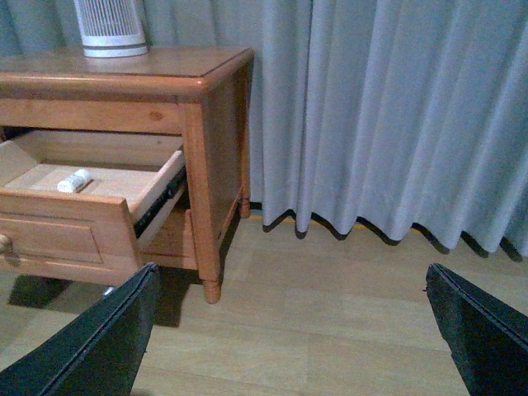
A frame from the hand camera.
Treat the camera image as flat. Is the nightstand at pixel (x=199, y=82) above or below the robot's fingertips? Above
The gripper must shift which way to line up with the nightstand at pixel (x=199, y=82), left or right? Left
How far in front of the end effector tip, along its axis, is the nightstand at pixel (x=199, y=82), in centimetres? Around 41.8 cm
